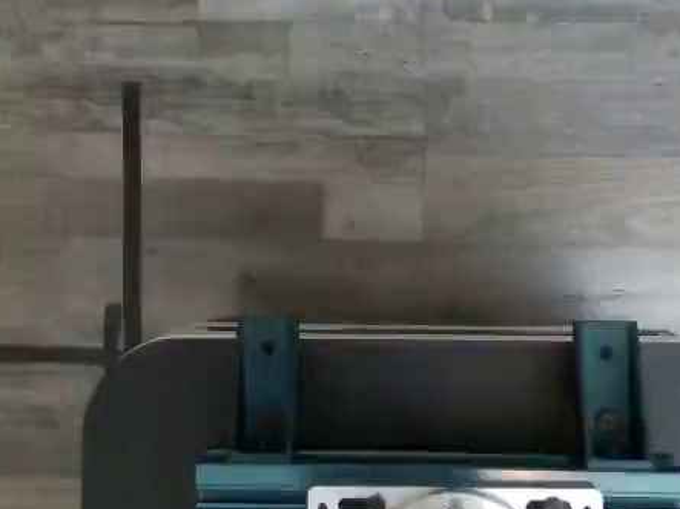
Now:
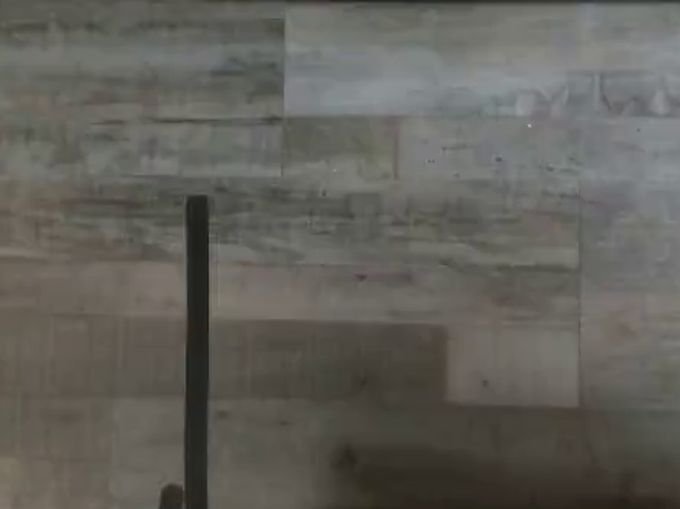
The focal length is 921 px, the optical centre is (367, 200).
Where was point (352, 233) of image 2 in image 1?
[252, 111]
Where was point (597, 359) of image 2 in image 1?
[437, 205]
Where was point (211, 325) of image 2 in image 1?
[142, 179]
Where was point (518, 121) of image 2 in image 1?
[380, 25]
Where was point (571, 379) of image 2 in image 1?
[417, 220]
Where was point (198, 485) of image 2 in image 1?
[134, 303]
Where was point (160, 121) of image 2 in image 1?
[101, 23]
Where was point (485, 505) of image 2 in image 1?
[352, 314]
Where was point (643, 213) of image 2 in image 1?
[473, 96]
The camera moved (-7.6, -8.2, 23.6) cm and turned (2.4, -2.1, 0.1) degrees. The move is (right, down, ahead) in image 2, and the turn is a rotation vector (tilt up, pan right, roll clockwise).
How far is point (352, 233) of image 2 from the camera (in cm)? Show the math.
Match in image 1: (252, 111)
Lens distortion: small
With the camera's turn undone = (252, 111) rotated by (-2.4, 2.1, -0.1) degrees = (286, 150)
Parallax in y = 150 - 233 = -83 px
Pixels from centre = 150 - 200 = -50 px
Depth = (focal length × move down - pixels from centre × move ahead) / parallax = (921 × (-8.2) - (-50) × 23.6) / (-83) = (-7552.2 - (-1180)) / (-83) = -6372.2 / (-83) = 76.8 cm
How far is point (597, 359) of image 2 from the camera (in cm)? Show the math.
Match in image 1: (437, 205)
Lens distortion: small
With the camera's turn undone = (437, 205) rotated by (-2.4, 2.1, -0.1) degrees = (471, 244)
Parallax in x = 471 - 597 = -126 px
Pixels from centre = 471 - 367 = 104 px
Depth = (focal length × move right - pixels from centre × move ahead) / parallax = (921 × (-7.6) - 104 × 23.6) / (-126) = (-6999.6 - 2454.4) / (-126) = -9454 / (-126) = 75.0 cm
